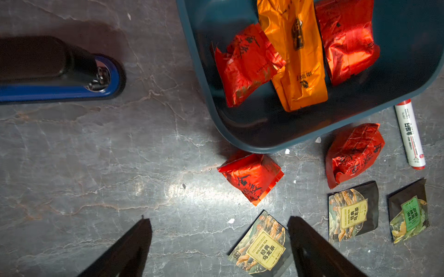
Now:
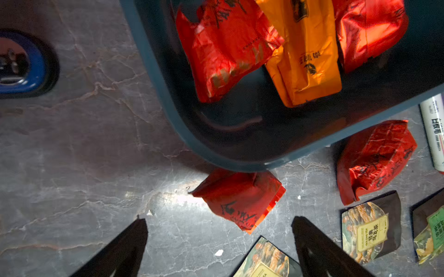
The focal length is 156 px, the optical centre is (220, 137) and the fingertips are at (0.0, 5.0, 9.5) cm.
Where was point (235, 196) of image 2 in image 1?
[248, 171]
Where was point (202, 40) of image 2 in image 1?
[231, 68]
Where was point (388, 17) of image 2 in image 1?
[363, 47]
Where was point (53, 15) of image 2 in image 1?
[124, 43]
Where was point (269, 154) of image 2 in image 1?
[272, 143]
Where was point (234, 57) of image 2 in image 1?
[251, 77]
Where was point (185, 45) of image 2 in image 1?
[220, 70]
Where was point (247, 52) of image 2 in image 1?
[259, 74]
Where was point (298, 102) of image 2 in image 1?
[295, 108]
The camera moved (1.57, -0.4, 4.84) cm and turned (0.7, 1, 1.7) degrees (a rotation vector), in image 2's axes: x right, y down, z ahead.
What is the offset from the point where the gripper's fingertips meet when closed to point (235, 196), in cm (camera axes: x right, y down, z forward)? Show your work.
Match in image 1: (248, 171)
Lens distortion: small
With the camera's turn undone = (248, 171) rotated by (-0.7, -1, -1.7) degrees = (246, 172)
Disparity in y = 172 - 196 = -24 px
Pixels from centre = 172 - 137 = 35 px
Depth = (focal length * move down - pixels from centre * move ahead) / disparity = (156 * (-0.4) - 35 * 4.84) / (-24) = (-62.4 - 169.4) / (-24) = -231.8 / (-24) = 9.7 cm
Right of the camera ~ 0.9 cm
Down from the camera ~ 3.4 cm
Offset = (right, down, depth) - fingertips = (0.9, 3.4, 9.7) - (0.0, 5.0, 9.5) = (0.9, -1.6, 0.2) cm
Between the fingers? maybe
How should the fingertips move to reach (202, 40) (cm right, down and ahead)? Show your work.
Match in image 1: (231, 68)
Lens distortion: small
With the camera's turn undone = (231, 68) rotated by (-0.7, -1, -1.7) degrees = (226, 70)
Disparity in y = 70 - 40 = 30 px
Pixels from centre = 70 - 137 = -67 px
Depth = (focal length * move down - pixels from centre * move ahead) / disparity = (156 * (-0.4) - (-67) * 4.84) / 30 = (-62.4 - (-324.28)) / 30 = 261.88 / 30 = 8.7 cm
Right of the camera ~ -1.0 cm
Down from the camera ~ -5.1 cm
Offset = (right, down, depth) - fingertips = (-1.0, -5.1, 8.7) - (0.0, 5.0, 9.5) = (-1.0, -10.1, -0.8) cm
Between the fingers? no
